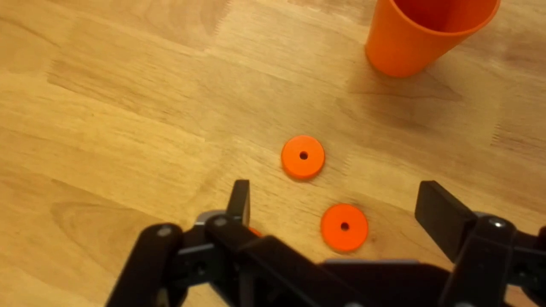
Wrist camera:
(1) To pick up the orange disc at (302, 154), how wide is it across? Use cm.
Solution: 3.6
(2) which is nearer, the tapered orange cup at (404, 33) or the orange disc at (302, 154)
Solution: tapered orange cup
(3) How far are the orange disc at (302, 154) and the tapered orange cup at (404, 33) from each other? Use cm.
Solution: 11.7
